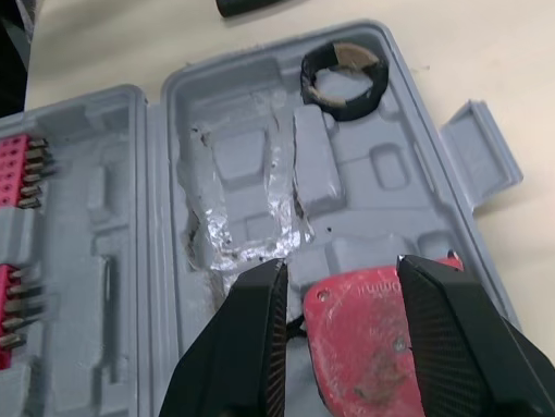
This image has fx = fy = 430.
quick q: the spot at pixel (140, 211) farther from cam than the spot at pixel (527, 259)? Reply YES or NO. YES
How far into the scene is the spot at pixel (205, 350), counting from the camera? 0.067 meters
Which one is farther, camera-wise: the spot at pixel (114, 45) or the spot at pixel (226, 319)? the spot at pixel (114, 45)
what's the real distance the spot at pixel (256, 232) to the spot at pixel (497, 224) 0.104 meters
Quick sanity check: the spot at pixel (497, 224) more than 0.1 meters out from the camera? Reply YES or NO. YES
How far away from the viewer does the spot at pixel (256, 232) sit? 0.190 meters
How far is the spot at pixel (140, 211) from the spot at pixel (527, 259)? 0.165 meters
